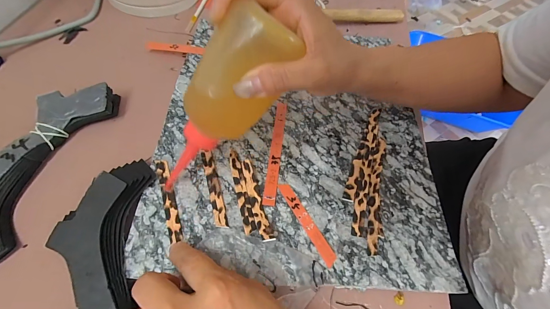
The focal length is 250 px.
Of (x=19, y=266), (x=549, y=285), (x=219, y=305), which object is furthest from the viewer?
(x=19, y=266)

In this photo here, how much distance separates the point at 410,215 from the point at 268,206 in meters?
0.143

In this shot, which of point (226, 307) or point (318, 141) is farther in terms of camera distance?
point (318, 141)

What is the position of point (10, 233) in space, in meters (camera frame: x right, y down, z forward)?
(-0.233, 0.070, 0.225)

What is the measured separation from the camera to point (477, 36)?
0.900ft

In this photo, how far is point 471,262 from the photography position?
26.7 cm

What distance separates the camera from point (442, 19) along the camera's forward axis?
1655mm

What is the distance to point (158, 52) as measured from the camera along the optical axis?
35.5cm

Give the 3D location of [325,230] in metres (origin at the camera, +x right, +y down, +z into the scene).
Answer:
(0.048, 0.072, 0.239)

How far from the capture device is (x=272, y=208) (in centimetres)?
24.5

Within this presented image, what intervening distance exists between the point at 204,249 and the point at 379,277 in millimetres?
154

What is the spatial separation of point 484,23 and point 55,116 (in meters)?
2.345

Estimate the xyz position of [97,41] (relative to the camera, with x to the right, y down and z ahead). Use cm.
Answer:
(-25.4, -16.2, 36.5)

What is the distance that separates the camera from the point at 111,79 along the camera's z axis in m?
0.347

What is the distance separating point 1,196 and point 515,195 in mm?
432

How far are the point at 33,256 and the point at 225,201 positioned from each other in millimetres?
166

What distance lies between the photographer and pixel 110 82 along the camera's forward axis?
0.346 meters

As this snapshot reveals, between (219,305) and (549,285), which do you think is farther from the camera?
(549,285)

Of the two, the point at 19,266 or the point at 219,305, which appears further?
the point at 19,266

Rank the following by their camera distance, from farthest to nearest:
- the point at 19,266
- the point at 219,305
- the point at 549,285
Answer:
the point at 19,266 → the point at 549,285 → the point at 219,305

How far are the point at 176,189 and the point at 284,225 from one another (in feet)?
0.360

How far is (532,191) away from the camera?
0.182m

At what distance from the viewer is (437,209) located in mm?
259
